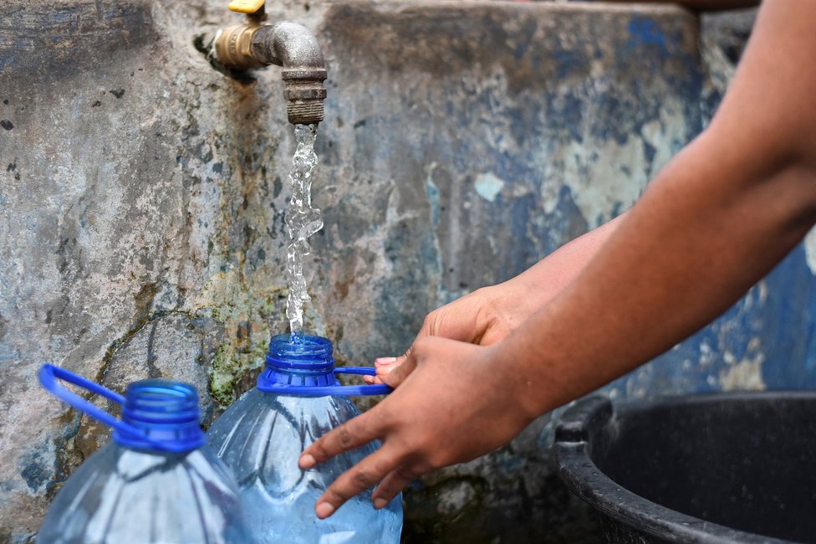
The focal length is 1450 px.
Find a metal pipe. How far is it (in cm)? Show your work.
Location: (283, 55)
Opposite edges: (233, 26), (324, 96)
Span in the image = sqrt((324 - 233)**2 + (96 - 26)**2) = 115 px
Real span ~ 8.0 cm
Distance = focal length * real span / span in the image = 1450 * 8.0 / 115 = 100.9 cm
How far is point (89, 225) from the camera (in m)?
1.049
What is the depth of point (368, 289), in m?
1.185
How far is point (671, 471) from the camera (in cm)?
122.1
